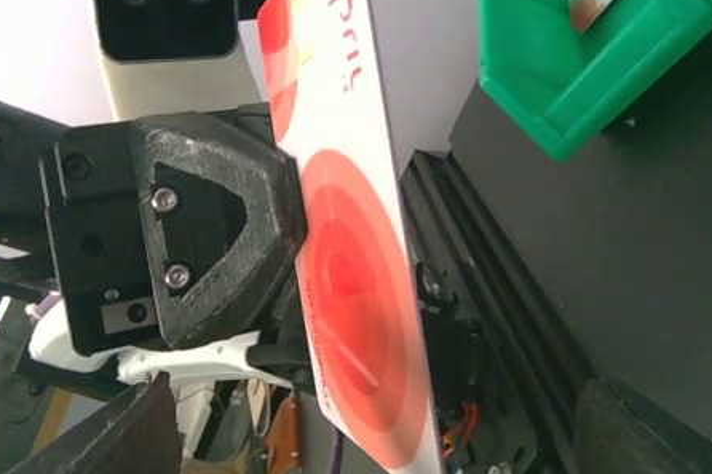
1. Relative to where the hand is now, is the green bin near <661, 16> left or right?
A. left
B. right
B. right
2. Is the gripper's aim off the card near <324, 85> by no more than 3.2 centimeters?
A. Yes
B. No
B. No
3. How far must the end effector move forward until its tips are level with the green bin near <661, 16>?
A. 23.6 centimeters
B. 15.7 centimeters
A. 23.6 centimeters
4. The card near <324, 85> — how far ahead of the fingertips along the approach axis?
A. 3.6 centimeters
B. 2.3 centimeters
B. 2.3 centimeters
